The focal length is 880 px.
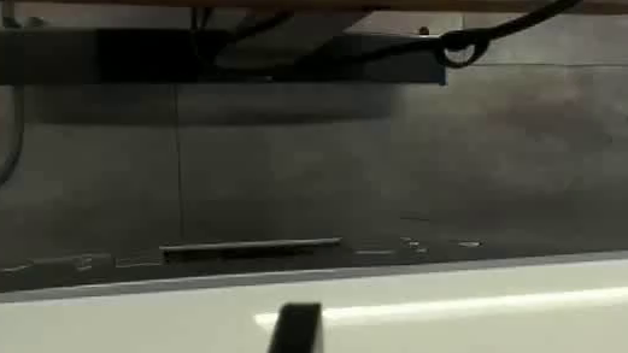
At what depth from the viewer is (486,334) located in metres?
0.522

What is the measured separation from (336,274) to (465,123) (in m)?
1.159

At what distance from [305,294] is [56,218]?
1.074 meters

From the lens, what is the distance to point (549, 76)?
166.8cm

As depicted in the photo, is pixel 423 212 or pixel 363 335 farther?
pixel 423 212

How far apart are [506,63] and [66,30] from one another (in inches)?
30.56

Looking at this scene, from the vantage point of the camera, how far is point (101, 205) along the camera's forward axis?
1.508m

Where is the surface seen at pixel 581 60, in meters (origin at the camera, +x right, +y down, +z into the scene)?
(0.517, -0.224, 1.682)

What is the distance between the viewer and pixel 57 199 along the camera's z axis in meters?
1.496

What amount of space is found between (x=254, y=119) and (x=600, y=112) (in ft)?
2.204

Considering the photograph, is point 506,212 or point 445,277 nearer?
point 445,277

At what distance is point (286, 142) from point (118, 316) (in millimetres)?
1095

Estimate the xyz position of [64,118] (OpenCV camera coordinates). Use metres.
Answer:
(-0.405, -0.093, 1.501)

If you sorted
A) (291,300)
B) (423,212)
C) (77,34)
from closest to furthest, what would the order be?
(291,300) < (77,34) < (423,212)

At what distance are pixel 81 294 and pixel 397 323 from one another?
0.581ft

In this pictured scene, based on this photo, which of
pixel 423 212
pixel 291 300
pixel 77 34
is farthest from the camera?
pixel 423 212

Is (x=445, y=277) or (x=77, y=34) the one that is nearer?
(x=445, y=277)

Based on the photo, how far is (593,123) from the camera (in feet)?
5.524

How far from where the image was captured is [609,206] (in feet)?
5.538

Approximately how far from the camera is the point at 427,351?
514 millimetres

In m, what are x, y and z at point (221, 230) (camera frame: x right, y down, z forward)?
(-0.158, 0.095, 1.544)

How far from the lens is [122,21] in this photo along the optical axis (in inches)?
58.42

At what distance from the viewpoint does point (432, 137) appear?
1.620 metres
